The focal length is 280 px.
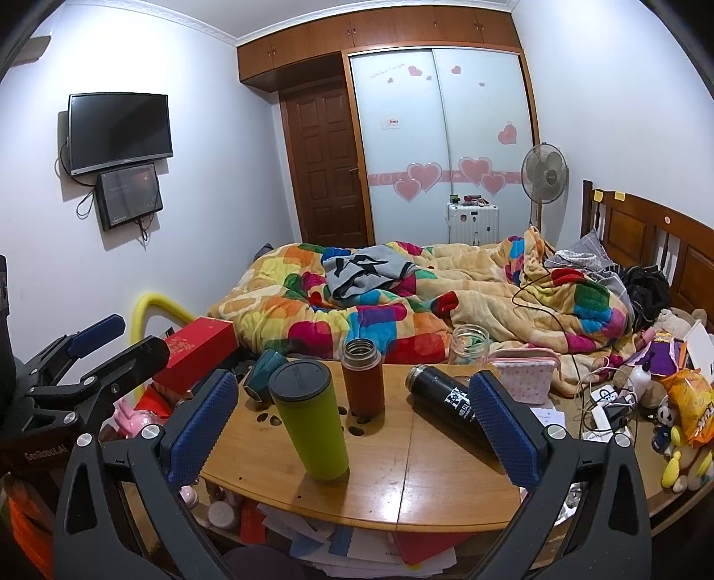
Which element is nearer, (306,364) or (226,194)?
(306,364)

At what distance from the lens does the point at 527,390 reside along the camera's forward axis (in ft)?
1.774

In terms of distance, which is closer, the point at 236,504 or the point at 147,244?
the point at 236,504

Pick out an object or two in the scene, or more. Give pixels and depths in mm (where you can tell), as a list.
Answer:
- glass jar (469, 346)
- red box (197, 357): 651 mm
- red-brown flask (363, 377): 383 mm
- colourful quilt (402, 304): 833 mm

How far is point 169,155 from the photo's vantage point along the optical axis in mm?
1218

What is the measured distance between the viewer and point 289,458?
357mm

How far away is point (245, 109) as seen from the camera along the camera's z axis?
6.643 ft

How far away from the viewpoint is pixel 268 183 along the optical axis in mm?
2568

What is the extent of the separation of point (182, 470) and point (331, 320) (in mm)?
720

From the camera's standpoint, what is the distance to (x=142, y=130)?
38.08 inches

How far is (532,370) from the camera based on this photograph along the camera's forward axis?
0.525 meters

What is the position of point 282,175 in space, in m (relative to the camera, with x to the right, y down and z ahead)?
(-0.772, -1.367, 2.832)

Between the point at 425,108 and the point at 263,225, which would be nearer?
the point at 425,108

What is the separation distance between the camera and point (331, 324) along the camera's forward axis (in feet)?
2.538

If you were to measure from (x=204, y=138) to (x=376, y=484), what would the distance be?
7.228 feet

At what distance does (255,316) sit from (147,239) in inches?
39.57

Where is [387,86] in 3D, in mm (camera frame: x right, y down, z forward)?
(300, -1715, 1758)

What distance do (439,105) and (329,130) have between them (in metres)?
1.255
